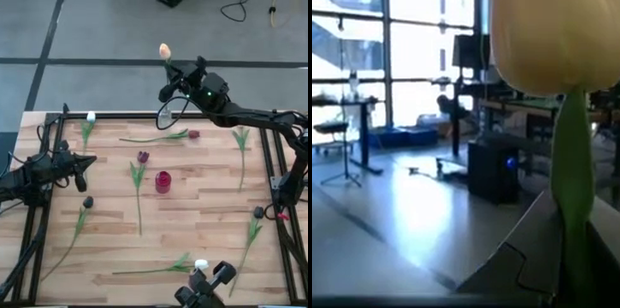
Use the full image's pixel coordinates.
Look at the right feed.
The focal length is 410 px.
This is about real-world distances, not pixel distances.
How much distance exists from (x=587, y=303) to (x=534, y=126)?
3.703 m

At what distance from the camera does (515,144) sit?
3.478 meters

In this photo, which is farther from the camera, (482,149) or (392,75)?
(392,75)

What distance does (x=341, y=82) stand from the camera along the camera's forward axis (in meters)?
4.866

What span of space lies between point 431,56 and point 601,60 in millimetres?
5621

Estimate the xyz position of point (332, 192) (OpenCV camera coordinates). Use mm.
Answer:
(-1161, 336, 3924)

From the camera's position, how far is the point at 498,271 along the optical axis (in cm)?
6.3

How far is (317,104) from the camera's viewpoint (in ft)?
14.244

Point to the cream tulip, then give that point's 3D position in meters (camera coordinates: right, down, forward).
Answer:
(553, 6), at (0.018, -0.031, 0.084)

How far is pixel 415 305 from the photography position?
35mm

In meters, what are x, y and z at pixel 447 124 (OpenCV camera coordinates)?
(-0.224, -0.385, 5.494)

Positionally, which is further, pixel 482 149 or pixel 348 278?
pixel 482 149

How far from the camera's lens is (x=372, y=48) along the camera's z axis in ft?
17.131

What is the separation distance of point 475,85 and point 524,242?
4023 millimetres

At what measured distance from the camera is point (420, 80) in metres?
5.505

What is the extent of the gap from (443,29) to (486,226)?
3.325 m

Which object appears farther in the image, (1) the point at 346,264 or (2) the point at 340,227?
(2) the point at 340,227

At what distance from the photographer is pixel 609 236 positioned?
7.4 cm
